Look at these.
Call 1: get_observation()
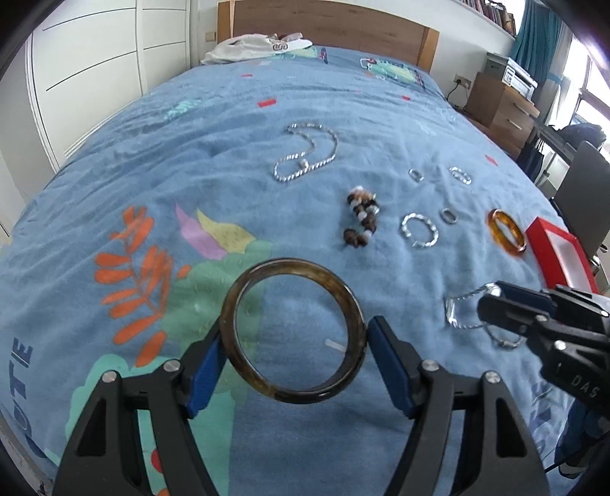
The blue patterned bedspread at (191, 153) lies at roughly 25 cm from the camera.
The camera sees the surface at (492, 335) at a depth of 15 cm.
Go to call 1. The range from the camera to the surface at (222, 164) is 24 cm.
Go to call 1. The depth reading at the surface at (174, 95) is 45 cm.
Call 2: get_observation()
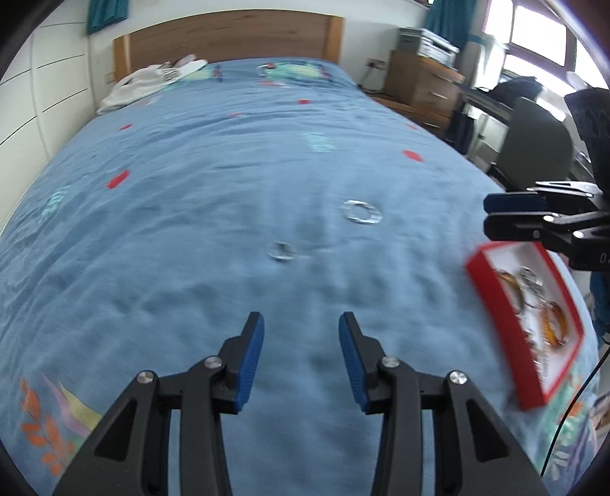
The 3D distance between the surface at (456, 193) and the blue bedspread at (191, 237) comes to 41 cm.
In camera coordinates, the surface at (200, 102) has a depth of 57 cm.
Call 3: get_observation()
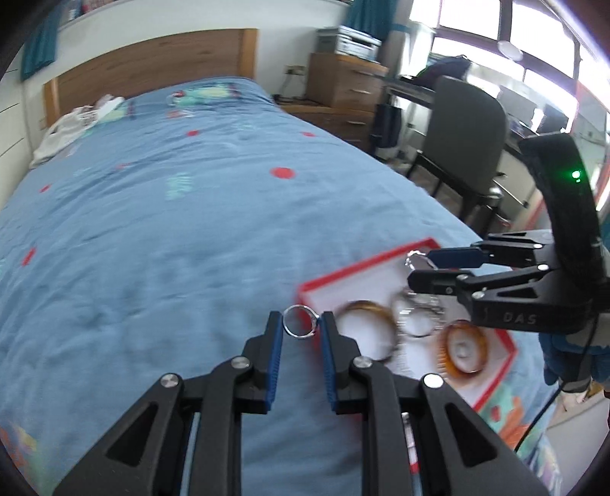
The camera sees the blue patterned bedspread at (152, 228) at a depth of 29 cm.
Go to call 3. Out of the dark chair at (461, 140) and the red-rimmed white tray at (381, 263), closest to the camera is the red-rimmed white tray.
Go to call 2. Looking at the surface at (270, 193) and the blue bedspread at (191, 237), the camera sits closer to the blue bedspread at (191, 237).
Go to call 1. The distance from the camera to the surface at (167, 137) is 29 cm.
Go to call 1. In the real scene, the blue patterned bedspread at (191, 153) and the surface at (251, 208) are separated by 14 cm, point to point.
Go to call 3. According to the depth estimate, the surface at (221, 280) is 25 cm from the camera.
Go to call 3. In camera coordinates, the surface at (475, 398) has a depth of 17 cm.
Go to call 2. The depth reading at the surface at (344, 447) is 12 cm.
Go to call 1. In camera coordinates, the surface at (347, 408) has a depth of 12 cm.
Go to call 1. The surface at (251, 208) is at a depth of 20 cm.
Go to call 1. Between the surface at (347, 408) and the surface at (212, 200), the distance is 20 cm.
